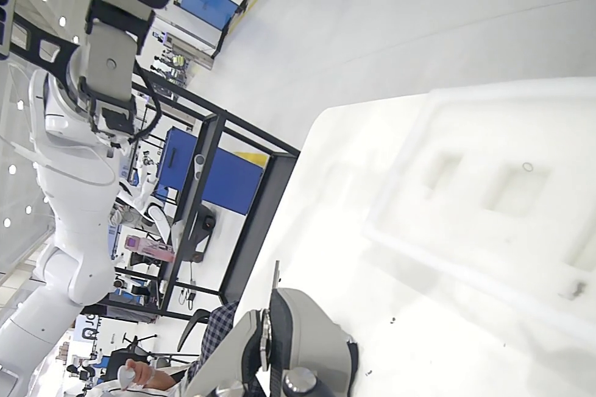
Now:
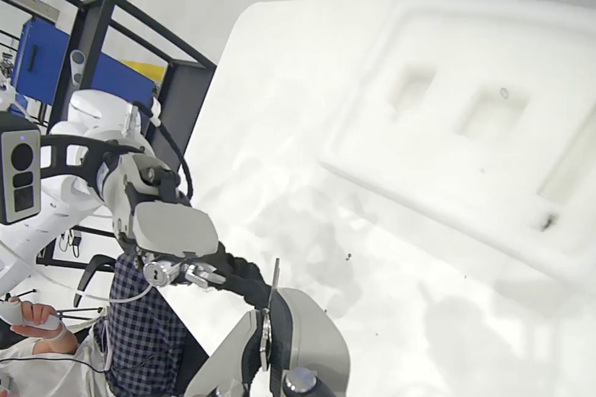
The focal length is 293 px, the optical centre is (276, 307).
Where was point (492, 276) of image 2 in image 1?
[531, 344]
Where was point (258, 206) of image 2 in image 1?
[320, 273]
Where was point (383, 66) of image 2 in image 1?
[420, 154]
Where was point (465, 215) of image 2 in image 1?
[492, 283]
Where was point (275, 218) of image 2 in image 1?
[333, 283]
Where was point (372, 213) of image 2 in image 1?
[415, 280]
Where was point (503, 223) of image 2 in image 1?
[530, 291]
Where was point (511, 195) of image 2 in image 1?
[538, 263]
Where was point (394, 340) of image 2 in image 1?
out of view
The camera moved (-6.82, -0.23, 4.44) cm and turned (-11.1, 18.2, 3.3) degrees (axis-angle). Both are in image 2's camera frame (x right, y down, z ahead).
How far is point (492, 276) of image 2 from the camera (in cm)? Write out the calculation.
Match in image 1: (531, 344)
Lens distortion: too large to triangulate
Depth ~ 28.3 cm
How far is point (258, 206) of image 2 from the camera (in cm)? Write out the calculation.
Match in image 1: (320, 273)
Lens distortion: small
Without the rotation = (320, 273) rotated by (11.1, -18.2, -3.3) degrees = (222, 213)
Parallax in x = 222 - 258 = -36 px
Pixels from centre = 222 - 276 = -54 px
Depth = (focal length * move right - pixels from centre * move ahead) / parallax = (293 * (-6.82) - (-54) * 4.44) / (-36) = (-1998.26 - (-239.76)) / (-36) = -1758.5 / (-36) = 48.8 cm
